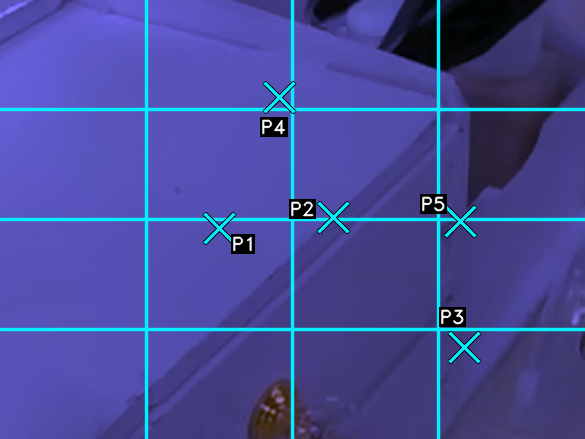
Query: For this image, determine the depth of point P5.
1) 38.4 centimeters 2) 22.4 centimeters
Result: 2
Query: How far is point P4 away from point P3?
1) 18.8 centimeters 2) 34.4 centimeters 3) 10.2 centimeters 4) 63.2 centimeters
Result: 3
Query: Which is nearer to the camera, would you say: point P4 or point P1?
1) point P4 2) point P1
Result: 2
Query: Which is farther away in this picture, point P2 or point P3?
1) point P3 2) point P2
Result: 1
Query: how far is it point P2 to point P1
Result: 2.3 centimeters.
